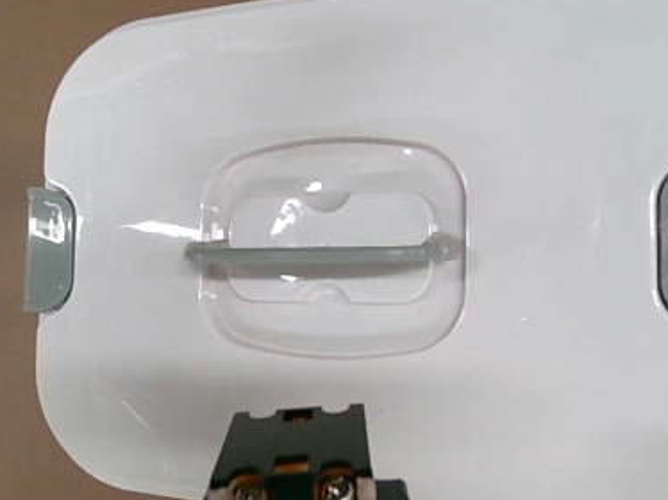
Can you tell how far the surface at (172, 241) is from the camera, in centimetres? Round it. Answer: 37 centimetres.
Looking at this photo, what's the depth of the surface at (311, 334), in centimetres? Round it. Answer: 34 centimetres.
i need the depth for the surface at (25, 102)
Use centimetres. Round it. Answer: 58 centimetres.
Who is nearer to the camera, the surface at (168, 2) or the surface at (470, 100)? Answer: The surface at (470, 100).
